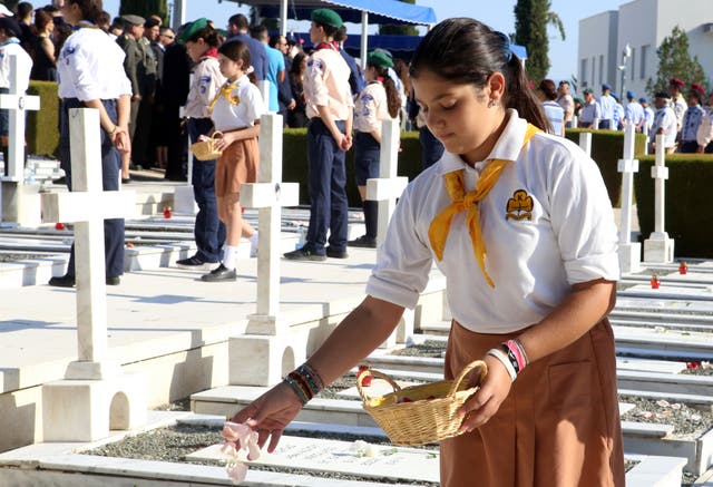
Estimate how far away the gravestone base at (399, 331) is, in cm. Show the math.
Endpoints: (413, 309), (385, 349)
Physical size ≈ 30.4 cm
Size in pixels = √((413 - 385)² + (349 - 309)²) = 49 px
Focal length ≈ 1360 px
Depth = focal length × physical size / size in pixels = 1360 × 30.4 / 49 = 843.8 cm
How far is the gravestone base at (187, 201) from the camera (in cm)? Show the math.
Endpoints: (185, 184), (185, 215)
Physical size ≈ 33.3 cm
Size in pixels = 215 - 184 = 31 px
Depth = focal length × physical size / size in pixels = 1360 × 33.3 / 31 = 1460.9 cm
